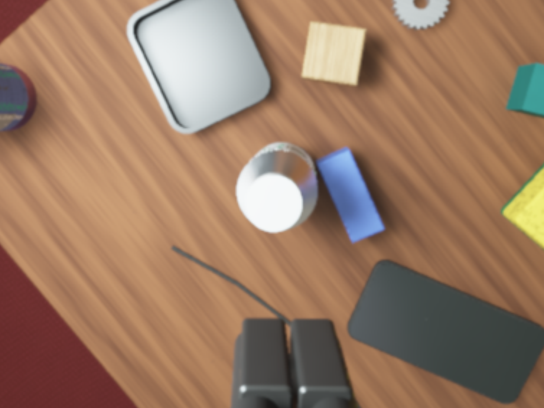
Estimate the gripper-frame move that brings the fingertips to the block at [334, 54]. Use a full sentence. The end effector reaches the block at [334, 54] with its fingertips after moving 5cm right, 5cm up and 29cm forward.
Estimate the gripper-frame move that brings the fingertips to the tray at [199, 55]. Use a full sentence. The end effector reaches the tray with its fingertips after moving 5cm left, 4cm up and 34cm forward.
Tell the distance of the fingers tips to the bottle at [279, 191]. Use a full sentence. The separation between the fingertips and the bottle at [279, 191] measures 18cm.
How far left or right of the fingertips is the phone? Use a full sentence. For the fingers to line up with the phone, the hand should shift 14cm right.
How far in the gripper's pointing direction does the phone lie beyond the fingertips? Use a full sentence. Only counting the approach direction, the phone is forward of the fingertip plane by 29cm.
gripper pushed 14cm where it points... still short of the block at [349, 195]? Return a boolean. True
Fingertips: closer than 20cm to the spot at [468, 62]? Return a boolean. False
